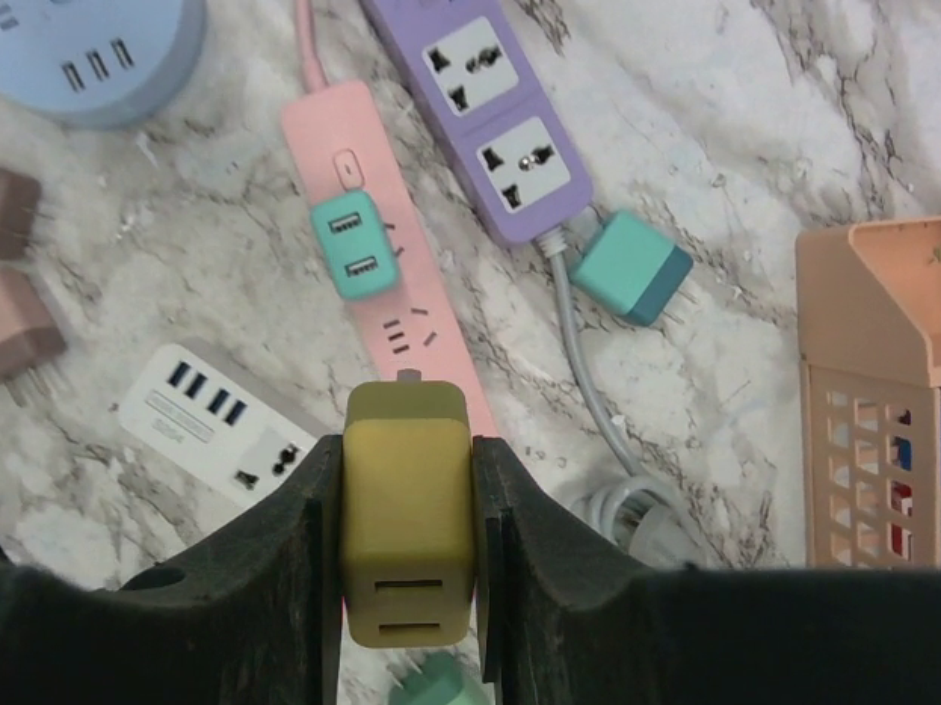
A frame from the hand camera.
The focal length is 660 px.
Operator: If the camera moved only as far as the small yellow plastic plug near 407,557 is away, would it still fall short of the small teal square plug near 349,230?
Robot: Yes.
Operator: Would the white power strip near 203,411 have to shift right in the image to move horizontally toward the small teal square plug near 349,230?
Robot: Yes.
Operator: Suppose the white power strip and the small yellow plastic plug near 407,557 switched positions. On which side of the white power strip would the small yellow plastic plug near 407,557 then be, left or right?
Robot: Left.
Operator: With y growing downward, would a filter keeping objects whose y is smaller than the y of the small yellow plastic plug near 407,557 keep the small teal square plug near 349,230?
Robot: Yes.
Operator: If this photo were flipped upside down, would the small yellow plastic plug near 407,557 appear below the small teal square plug near 349,230?
Robot: No.
Operator: Suppose you list the objects from nearest to farthest relative to the camera. Is the small yellow plastic plug near 407,557 listed earlier than the small teal square plug near 349,230?
Robot: Yes.
